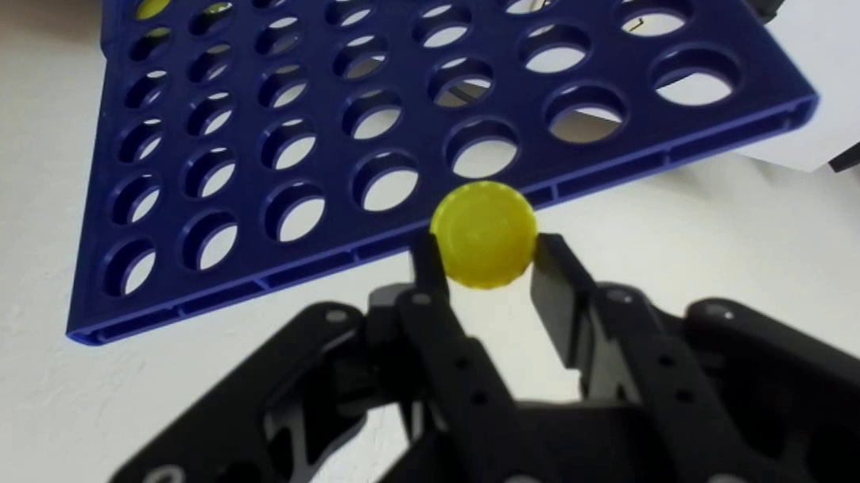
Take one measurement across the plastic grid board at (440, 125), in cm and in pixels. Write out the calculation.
Real span ≈ 27.0 cm
Edge pixels: (97, 127), (802, 123)
Span in pixels = sqrt((802 - 97)^2 + (127 - 123)^2) = 705 px
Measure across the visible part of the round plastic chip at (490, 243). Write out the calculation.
Real span ≈ 3.1 cm
Edge pixels: (468, 183), (505, 284)
Span in pixels = sqrt((505 - 468)^2 + (284 - 183)^2) = 108 px
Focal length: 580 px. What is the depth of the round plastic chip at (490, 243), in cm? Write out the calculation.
Depth = focal length * real span / span in pixels = 580 * 3.1 / 108 = 16.6 cm
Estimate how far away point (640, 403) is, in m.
0.09
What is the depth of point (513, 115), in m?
0.19
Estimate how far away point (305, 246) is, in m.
0.20
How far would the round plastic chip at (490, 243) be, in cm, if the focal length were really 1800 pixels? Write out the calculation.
Depth = focal length * real span / span in pixels = 1800 * 3.1 / 108 = 51.7 cm
